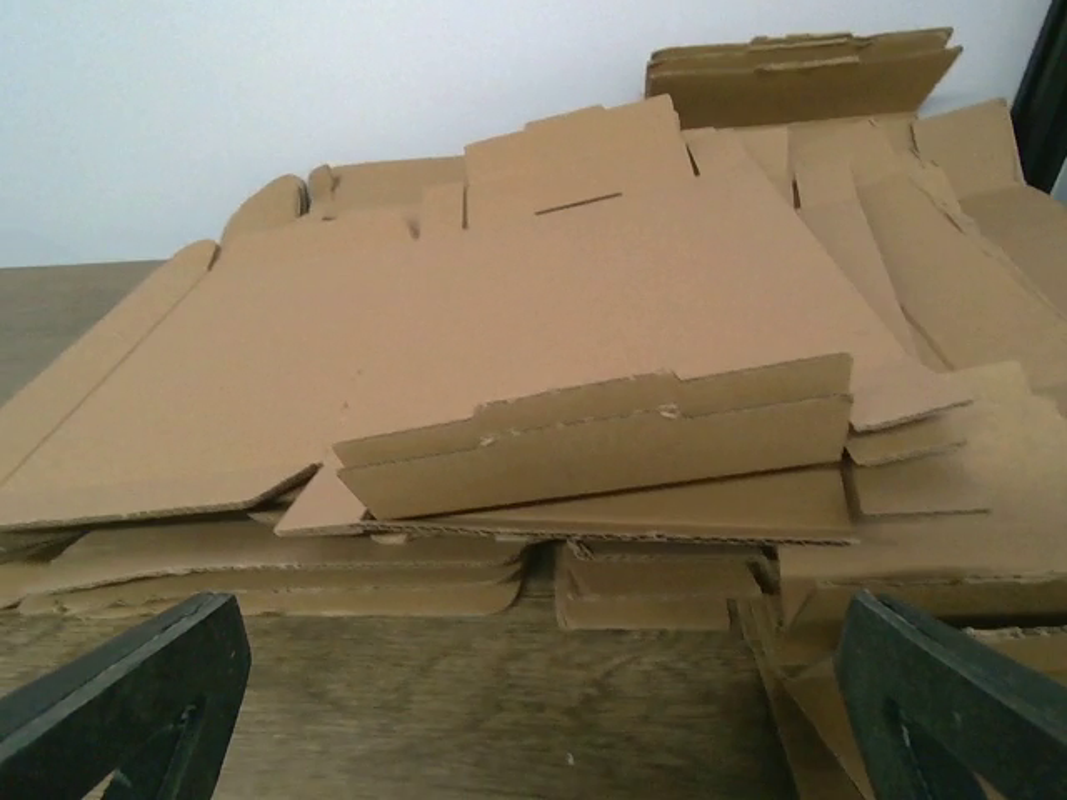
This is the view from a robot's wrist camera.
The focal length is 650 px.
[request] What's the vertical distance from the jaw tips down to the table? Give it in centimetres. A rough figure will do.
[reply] 10 cm
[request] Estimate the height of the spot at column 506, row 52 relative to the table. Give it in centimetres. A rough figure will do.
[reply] 10 cm
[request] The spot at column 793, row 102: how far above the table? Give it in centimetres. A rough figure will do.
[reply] 5 cm
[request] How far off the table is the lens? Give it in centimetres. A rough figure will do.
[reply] 19 cm
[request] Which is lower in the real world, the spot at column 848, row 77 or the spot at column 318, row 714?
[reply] the spot at column 318, row 714
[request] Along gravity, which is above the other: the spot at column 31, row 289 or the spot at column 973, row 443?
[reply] the spot at column 973, row 443
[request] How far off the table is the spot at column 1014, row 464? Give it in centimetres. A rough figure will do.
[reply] 5 cm
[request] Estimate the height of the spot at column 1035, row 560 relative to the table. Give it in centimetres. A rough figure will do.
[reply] 5 cm
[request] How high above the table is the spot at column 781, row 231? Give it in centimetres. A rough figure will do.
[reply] 6 cm
